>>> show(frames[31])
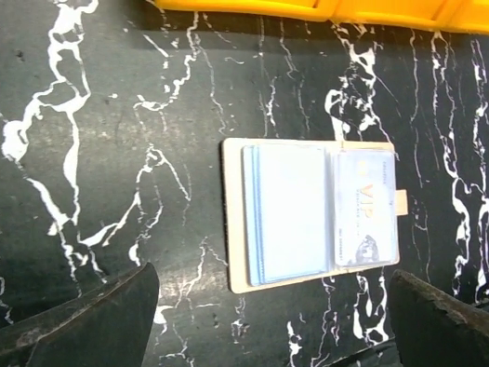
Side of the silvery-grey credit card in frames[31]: right.
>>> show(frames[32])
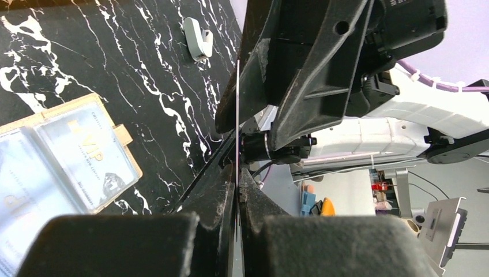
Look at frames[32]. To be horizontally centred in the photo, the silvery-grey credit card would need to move right.
